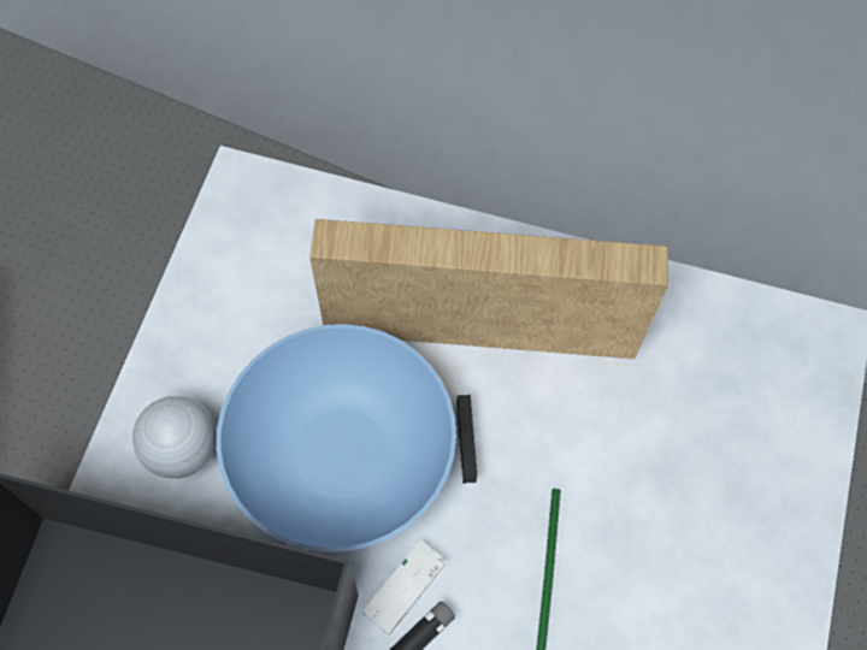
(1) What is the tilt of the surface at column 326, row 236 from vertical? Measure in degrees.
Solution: 90 degrees
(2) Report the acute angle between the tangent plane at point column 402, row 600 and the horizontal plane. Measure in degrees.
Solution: 0 degrees
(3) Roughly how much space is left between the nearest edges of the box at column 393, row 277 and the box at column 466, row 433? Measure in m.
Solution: 0.045 m
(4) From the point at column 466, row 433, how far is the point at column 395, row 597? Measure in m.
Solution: 0.122 m
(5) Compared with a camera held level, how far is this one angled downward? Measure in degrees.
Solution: 66 degrees
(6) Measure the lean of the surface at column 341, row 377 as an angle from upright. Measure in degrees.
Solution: 49 degrees
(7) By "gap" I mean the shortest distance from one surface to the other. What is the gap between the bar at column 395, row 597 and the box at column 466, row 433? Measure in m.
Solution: 0.051 m
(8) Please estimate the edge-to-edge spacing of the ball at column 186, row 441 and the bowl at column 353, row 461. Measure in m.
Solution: 0.009 m
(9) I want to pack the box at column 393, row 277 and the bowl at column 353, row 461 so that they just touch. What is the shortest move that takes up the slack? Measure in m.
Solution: 0.012 m
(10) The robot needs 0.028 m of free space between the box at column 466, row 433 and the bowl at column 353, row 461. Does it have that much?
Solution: No
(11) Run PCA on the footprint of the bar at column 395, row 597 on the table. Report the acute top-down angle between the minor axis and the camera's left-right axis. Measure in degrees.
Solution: 38 degrees
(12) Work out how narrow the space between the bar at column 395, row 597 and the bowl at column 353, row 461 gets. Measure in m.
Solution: 0.023 m
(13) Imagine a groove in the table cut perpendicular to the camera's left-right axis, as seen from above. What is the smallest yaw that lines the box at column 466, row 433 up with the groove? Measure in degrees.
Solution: 5 degrees
